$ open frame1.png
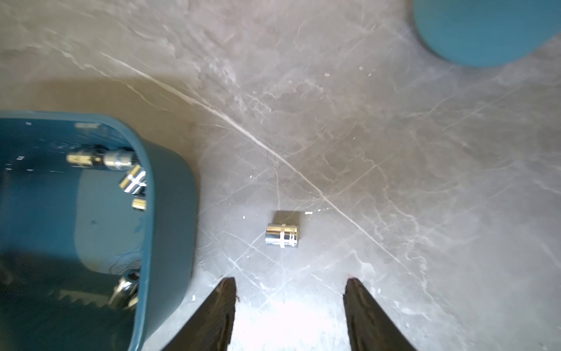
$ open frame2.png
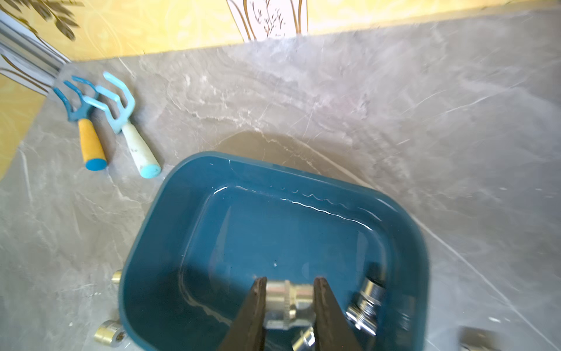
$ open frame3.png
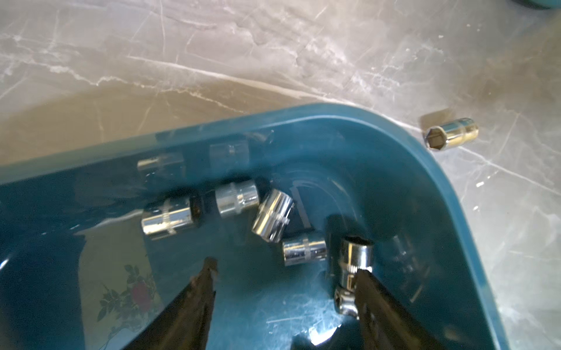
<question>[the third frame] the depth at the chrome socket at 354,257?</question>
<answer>roughly 10.9 cm</answer>
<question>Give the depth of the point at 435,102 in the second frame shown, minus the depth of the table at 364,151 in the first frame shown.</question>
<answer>7.4 cm</answer>
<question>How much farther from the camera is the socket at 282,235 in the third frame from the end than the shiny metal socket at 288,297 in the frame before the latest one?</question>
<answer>8.4 cm</answer>
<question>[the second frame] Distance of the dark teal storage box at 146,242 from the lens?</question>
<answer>roughly 19.3 cm</answer>
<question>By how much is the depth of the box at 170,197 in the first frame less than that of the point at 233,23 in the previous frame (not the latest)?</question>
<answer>19.4 cm</answer>
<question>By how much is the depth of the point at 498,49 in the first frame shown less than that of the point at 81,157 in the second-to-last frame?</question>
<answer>19.7 cm</answer>
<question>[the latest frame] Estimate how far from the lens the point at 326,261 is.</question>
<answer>roughly 12.3 cm</answer>
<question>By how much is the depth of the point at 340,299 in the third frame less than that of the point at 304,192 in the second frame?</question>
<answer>9.5 cm</answer>
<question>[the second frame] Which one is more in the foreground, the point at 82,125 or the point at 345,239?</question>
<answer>the point at 345,239</answer>
